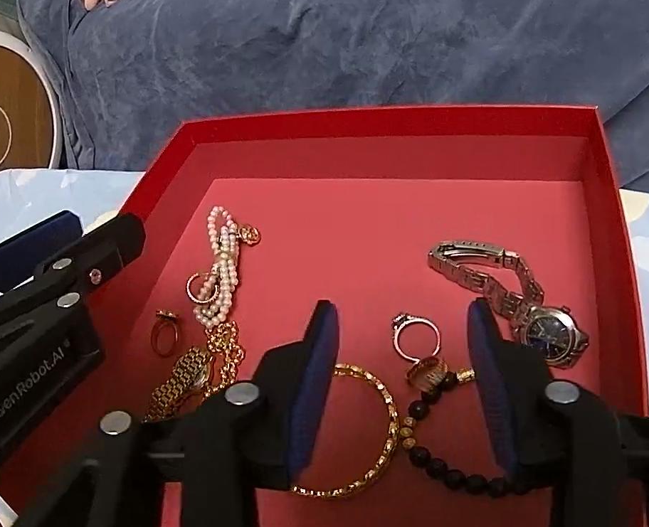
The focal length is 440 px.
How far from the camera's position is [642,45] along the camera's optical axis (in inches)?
16.64

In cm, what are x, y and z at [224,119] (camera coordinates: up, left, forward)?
(8.2, 6.1, 24.4)

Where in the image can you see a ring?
(417, 336)

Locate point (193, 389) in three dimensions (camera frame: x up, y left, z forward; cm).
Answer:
(-6.1, 6.3, 19.7)

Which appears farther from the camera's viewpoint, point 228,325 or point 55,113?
point 55,113

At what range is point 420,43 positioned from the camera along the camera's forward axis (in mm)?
575

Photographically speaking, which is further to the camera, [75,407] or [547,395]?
[75,407]

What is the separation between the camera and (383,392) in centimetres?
17.3

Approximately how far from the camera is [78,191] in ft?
1.13

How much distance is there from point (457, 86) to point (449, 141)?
0.45m

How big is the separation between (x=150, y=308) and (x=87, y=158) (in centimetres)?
104.7

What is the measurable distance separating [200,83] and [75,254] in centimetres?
75.9

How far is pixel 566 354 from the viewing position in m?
0.15

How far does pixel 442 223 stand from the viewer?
0.701ft

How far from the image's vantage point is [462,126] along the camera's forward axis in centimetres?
19.9

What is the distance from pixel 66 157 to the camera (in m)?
1.06

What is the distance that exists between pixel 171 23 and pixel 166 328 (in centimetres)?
73.5

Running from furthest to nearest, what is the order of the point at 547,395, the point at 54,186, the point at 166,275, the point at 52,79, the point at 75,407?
the point at 52,79 → the point at 54,186 → the point at 166,275 → the point at 75,407 → the point at 547,395
